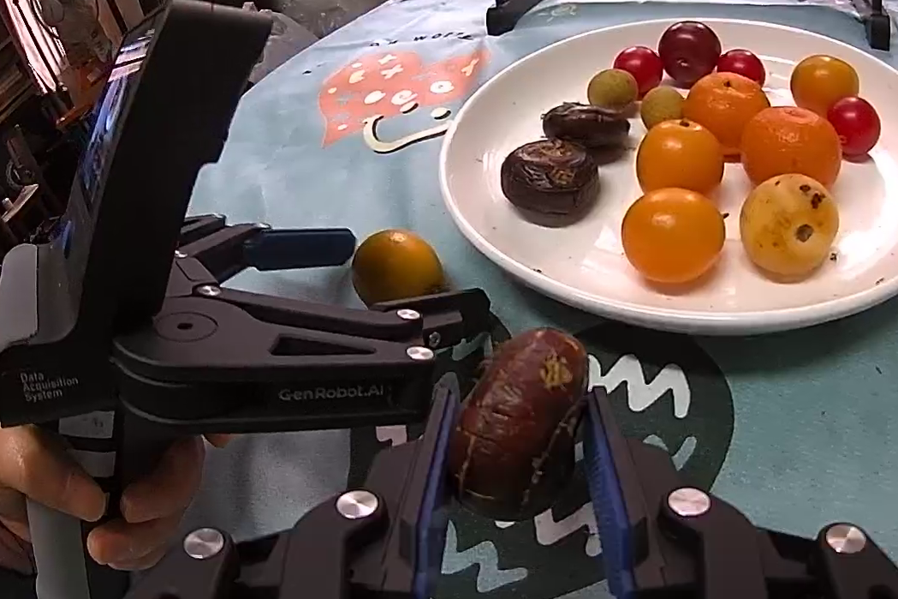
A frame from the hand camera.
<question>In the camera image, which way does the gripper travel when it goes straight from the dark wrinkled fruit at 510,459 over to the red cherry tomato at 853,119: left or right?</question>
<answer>right</answer>
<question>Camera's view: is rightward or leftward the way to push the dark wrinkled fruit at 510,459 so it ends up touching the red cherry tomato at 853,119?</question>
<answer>rightward</answer>
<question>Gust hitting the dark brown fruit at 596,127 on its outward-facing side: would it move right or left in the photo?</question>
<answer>left</answer>
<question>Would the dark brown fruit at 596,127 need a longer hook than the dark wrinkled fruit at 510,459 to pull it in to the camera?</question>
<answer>yes</answer>
